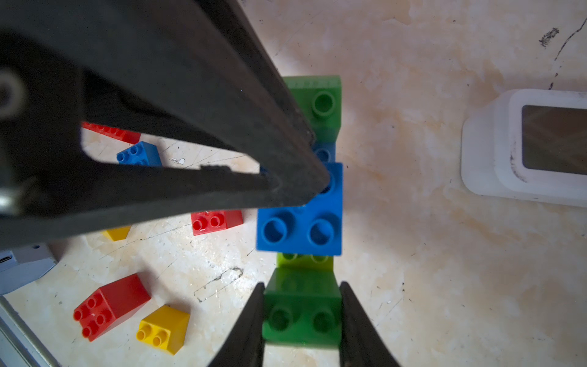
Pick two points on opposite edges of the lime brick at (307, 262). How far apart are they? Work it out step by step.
Real size ≈ 2.9 cm
Edge pixels: (277, 260), (333, 264)
Apparent size = √((333 - 277)² + (264 - 260)²) = 56 px
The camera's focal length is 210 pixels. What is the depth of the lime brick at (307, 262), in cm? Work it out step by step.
Depth = focal length · real size / apparent size = 210 · 2.9 / 56 = 10.9 cm
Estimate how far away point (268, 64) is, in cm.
6.3
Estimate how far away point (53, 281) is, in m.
0.23
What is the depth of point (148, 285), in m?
0.22
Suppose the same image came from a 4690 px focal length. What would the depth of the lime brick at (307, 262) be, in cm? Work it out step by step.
Depth = focal length · real size / apparent size = 4690 · 2.9 / 56 = 242.9 cm
